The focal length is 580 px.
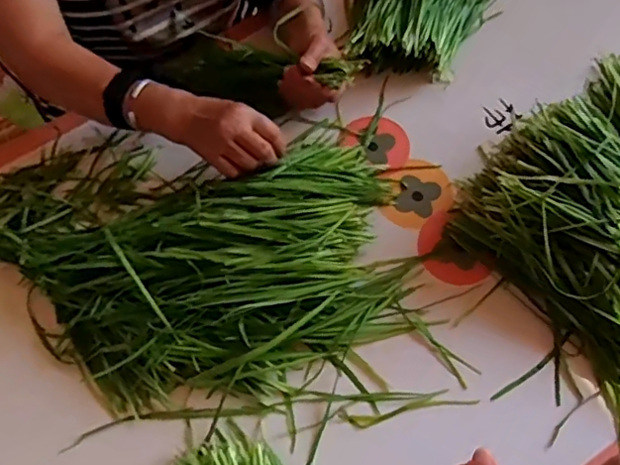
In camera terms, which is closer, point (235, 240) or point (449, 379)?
point (449, 379)

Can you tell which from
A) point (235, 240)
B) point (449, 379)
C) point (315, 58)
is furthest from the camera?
point (315, 58)

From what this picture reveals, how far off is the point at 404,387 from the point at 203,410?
0.735ft

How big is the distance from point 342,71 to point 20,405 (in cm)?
54.2

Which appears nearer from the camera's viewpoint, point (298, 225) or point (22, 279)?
point (298, 225)

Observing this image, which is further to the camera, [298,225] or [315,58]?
[315,58]

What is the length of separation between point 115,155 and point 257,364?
0.383 metres

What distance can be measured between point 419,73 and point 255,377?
1.566ft

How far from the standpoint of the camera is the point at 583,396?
57.5 centimetres

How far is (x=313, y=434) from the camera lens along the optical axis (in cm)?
61.3

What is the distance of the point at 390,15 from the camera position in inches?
32.36

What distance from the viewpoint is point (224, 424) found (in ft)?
2.074

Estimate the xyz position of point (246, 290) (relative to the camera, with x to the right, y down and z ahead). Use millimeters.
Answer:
(-69, 65, 652)

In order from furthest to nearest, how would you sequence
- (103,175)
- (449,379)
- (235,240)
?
1. (103,175)
2. (235,240)
3. (449,379)

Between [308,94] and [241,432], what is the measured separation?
422 millimetres

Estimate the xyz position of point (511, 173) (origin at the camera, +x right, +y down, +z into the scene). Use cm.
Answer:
(22.0, -6.5, 61.4)

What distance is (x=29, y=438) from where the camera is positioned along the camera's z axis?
0.670 m

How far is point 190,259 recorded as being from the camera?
67.1 cm

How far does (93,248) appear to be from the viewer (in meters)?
0.708

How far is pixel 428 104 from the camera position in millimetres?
795

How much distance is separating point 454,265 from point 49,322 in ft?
1.609

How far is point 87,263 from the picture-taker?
699 millimetres

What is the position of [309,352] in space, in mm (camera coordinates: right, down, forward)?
(0, 136, 649)
